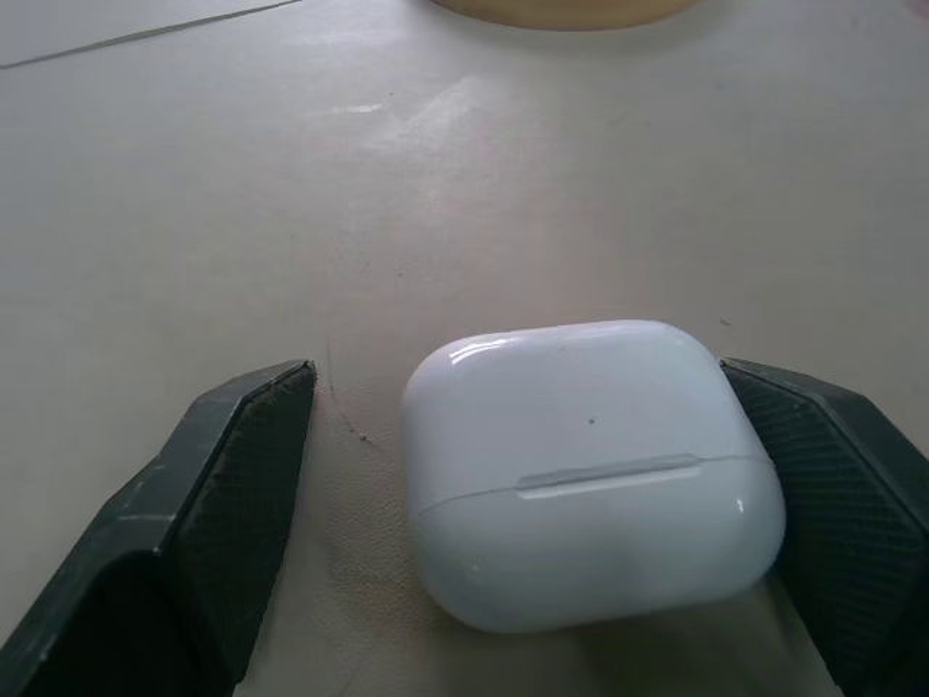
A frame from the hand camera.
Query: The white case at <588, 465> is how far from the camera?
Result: Close to 7.6 centimeters.
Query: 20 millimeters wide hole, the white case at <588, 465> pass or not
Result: No.
